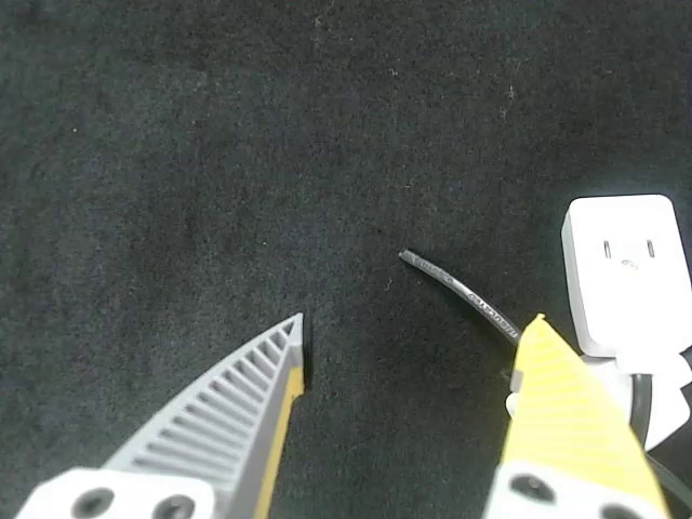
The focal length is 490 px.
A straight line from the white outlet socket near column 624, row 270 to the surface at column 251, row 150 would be twelve centimetres long.
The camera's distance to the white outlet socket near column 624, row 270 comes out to fifteen centimetres.
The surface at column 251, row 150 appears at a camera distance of seventeen centimetres.
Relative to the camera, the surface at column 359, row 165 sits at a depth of seventeen centimetres.
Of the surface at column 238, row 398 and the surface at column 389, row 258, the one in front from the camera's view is the surface at column 238, row 398.
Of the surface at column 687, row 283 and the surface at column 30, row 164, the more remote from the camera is the surface at column 30, row 164.
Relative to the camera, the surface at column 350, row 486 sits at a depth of sixteen centimetres.
